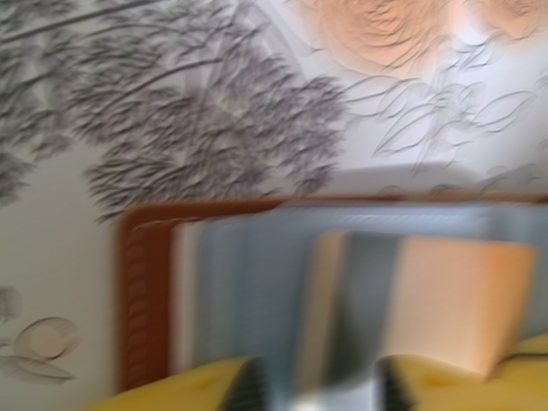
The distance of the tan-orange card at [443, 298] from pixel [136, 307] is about six centimetres.
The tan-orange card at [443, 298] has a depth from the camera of ten centimetres.
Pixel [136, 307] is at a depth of nine centimetres.
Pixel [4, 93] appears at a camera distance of seven centimetres.
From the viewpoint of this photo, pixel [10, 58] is seven centimetres away.
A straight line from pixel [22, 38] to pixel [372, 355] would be eight centimetres long.
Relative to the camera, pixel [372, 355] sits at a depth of ten centimetres.
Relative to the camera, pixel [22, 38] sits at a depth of seven centimetres.
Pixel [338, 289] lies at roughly nine centimetres from the camera.
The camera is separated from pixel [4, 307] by eight centimetres.
